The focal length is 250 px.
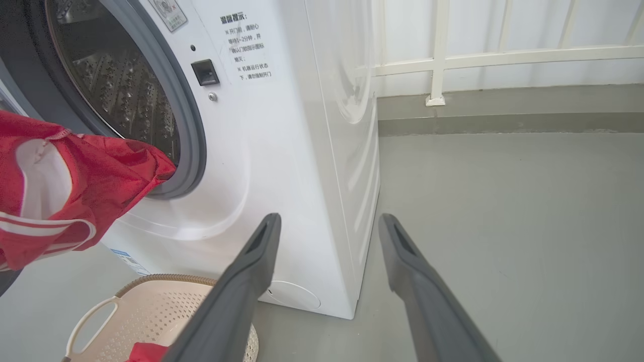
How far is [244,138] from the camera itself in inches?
9.20

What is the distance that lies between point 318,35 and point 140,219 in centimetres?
42.5

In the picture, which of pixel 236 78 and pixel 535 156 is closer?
pixel 236 78

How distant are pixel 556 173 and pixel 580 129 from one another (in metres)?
0.257

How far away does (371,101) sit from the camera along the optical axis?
1.605 feet

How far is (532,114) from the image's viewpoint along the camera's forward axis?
0.742 metres

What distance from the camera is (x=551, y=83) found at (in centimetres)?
83.9

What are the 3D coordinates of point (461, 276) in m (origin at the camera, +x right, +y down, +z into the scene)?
(0.263, 0.181, 0.461)

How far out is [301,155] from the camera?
0.220 m

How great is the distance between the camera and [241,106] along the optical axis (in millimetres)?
208

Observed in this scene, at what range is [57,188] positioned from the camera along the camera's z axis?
236mm

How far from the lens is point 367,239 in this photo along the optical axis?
509mm

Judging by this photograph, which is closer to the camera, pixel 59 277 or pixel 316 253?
pixel 316 253

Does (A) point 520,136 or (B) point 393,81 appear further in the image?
(B) point 393,81

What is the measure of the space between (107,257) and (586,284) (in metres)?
1.098

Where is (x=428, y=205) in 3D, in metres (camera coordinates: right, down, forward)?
(0.265, 0.063, 0.615)

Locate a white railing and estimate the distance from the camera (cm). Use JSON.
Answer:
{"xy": [503, 55], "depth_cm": 75.6}

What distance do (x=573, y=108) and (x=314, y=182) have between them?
3.113 feet
